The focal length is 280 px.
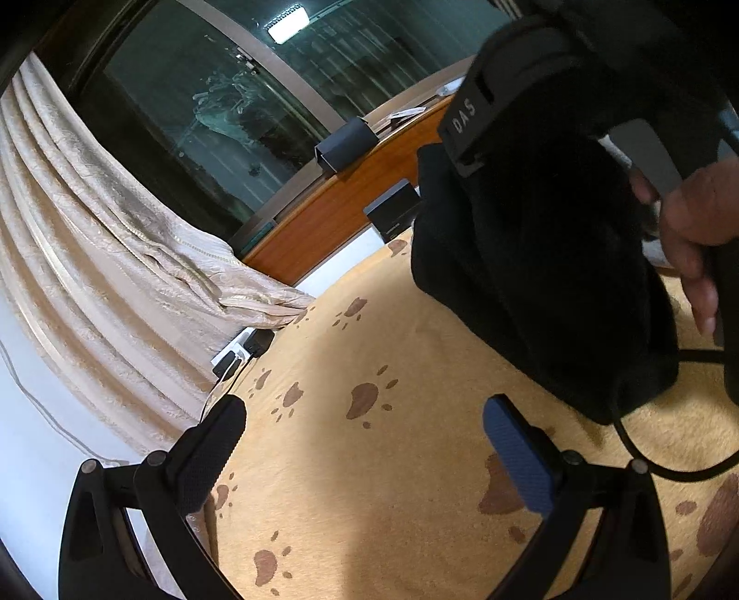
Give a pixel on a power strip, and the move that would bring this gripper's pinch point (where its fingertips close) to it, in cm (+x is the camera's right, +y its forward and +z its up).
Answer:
(240,350), offset (-26.3, 43.7, -4.3)

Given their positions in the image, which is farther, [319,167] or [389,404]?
[319,167]

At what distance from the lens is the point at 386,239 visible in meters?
0.501

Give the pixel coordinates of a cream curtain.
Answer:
(93, 240)

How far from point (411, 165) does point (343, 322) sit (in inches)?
11.87

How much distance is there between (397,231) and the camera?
49.5 cm

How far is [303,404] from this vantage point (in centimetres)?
32.6

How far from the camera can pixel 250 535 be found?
207 mm

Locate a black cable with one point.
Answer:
(677, 475)

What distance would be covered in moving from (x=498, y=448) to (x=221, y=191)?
2.935 feet

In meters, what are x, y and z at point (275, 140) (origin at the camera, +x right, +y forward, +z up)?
(-0.259, 0.695, 0.513)

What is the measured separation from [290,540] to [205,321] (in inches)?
21.98

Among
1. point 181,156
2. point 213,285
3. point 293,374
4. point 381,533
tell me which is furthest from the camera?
point 181,156

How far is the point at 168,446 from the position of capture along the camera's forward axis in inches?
28.42

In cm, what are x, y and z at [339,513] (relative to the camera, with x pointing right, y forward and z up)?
(-1.9, 17.9, -15.3)

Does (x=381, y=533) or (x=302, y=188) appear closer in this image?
(x=381, y=533)

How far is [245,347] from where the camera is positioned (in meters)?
0.555

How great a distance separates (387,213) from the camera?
0.471 meters

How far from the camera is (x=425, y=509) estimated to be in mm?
144

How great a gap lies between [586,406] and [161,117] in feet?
3.880
